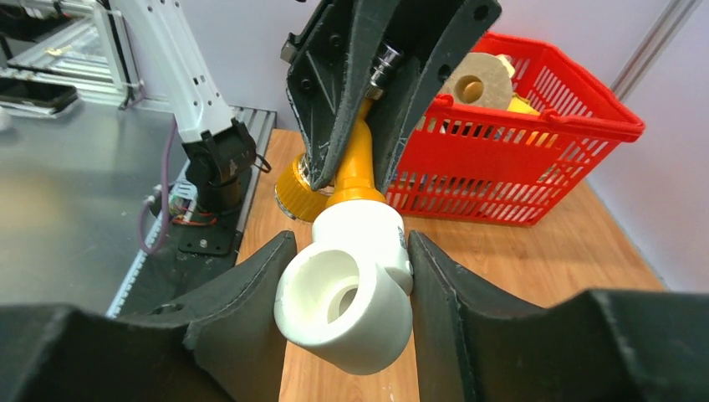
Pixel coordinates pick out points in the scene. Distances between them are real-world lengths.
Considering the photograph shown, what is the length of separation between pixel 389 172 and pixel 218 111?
1.194 feet

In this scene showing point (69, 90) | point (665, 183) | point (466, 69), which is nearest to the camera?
point (466, 69)

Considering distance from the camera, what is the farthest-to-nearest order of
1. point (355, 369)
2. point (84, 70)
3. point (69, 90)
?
point (84, 70) → point (69, 90) → point (355, 369)

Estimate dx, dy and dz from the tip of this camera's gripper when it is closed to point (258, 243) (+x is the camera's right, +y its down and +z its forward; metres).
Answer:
(-0.133, 0.049, 0.391)

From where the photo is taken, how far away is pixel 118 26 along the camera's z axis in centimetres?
67.9

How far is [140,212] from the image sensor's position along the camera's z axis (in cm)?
53.5

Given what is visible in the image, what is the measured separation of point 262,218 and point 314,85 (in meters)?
0.409

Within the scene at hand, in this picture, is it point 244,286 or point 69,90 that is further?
point 69,90

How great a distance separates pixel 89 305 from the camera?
42.7cm

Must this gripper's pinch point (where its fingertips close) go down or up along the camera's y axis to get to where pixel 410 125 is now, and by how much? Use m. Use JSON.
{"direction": "up", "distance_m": 0.054}

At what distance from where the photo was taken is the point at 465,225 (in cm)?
63.9

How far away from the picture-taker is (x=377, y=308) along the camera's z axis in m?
0.103

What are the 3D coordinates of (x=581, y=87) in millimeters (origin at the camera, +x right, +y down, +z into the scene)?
(386, -186, 594)

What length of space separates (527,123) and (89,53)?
978mm

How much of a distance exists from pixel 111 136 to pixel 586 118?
77.5cm

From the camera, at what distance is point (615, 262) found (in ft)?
2.072

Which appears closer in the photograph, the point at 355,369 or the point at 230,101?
the point at 355,369

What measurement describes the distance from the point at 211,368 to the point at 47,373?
31mm

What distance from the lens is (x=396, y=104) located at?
7.24 inches

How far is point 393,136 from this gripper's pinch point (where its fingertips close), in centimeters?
6.2

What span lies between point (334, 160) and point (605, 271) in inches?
25.58

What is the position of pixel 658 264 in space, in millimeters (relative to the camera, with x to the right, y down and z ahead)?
(557, 118, 642)

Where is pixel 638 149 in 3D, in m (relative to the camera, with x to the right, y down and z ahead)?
(0.579, -0.099, 0.714)

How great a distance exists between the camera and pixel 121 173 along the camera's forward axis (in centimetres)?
59.1

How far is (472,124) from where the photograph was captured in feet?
1.577

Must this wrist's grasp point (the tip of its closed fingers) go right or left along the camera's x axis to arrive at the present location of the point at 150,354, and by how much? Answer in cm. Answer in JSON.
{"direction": "left", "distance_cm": 2.1}
